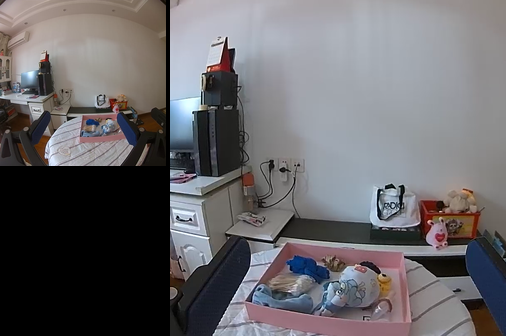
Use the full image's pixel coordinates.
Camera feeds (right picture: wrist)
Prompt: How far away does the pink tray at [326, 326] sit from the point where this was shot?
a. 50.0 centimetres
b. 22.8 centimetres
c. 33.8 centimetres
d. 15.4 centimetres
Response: c.

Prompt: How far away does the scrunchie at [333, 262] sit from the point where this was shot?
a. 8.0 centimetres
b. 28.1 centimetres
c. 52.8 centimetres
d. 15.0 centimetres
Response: c.

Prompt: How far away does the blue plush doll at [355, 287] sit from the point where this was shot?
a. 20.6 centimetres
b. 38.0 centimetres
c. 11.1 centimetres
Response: b.

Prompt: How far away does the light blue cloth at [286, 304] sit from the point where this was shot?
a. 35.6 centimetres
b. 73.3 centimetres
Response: a.

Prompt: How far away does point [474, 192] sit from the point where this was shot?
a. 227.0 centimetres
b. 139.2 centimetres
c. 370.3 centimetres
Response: b.

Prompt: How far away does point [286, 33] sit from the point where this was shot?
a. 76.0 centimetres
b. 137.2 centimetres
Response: b.

